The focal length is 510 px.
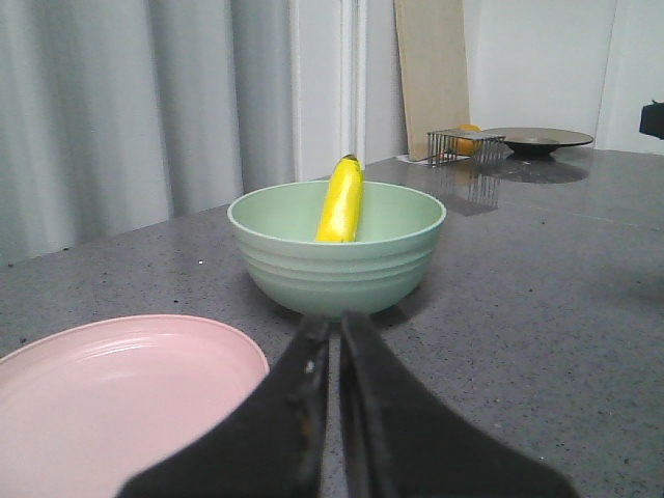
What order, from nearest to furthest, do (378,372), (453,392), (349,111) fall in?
(378,372)
(453,392)
(349,111)

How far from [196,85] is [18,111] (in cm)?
23.6

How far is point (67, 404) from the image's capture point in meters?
0.35

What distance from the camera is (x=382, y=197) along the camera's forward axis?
1.814ft

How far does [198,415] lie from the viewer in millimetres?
338

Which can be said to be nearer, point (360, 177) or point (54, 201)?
point (360, 177)

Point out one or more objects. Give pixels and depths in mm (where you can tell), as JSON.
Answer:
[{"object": "plate", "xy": [105, 406], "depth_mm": 345}, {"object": "dark dish", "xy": [540, 138], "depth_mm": 1242}, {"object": "bowl", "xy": [338, 249], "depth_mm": 376}, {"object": "wire rack", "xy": [461, 144]}]

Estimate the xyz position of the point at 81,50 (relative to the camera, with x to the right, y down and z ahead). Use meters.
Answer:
(-0.306, -0.217, 0.629)

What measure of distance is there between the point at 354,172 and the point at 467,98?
0.82 m

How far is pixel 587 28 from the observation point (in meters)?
1.19

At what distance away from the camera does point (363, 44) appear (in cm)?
94.7

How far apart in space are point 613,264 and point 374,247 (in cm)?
36.6

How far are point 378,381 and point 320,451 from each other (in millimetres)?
23

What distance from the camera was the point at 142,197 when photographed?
0.72m

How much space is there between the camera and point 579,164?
112.6cm

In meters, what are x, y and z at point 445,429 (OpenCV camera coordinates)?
(0.015, 0.026, 0.067)

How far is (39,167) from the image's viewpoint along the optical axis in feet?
2.04

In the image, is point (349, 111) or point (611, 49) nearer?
point (349, 111)
